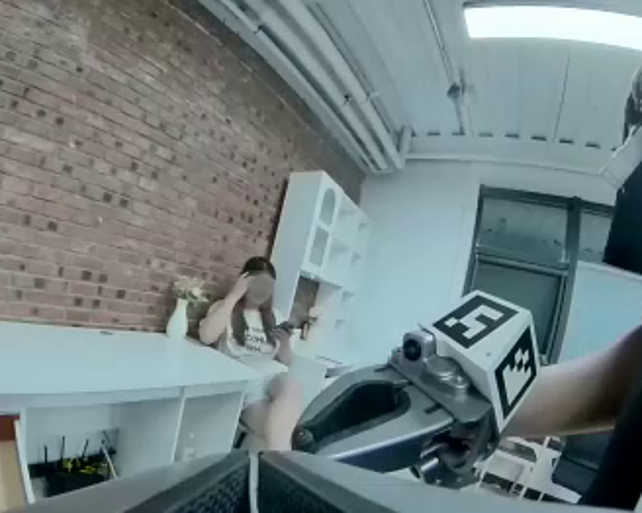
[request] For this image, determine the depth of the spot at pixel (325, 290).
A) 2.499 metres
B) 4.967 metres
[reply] A)
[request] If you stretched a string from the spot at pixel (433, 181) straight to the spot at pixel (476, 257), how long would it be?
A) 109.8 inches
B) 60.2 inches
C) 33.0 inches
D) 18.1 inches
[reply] C)
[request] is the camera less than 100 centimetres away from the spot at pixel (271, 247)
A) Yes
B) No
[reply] B)
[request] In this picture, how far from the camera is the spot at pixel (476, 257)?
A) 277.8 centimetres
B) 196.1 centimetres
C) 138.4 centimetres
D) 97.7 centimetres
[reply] A)
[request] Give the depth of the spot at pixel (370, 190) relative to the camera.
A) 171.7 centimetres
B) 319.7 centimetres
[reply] B)
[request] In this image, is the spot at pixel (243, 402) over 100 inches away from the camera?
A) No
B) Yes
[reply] A)
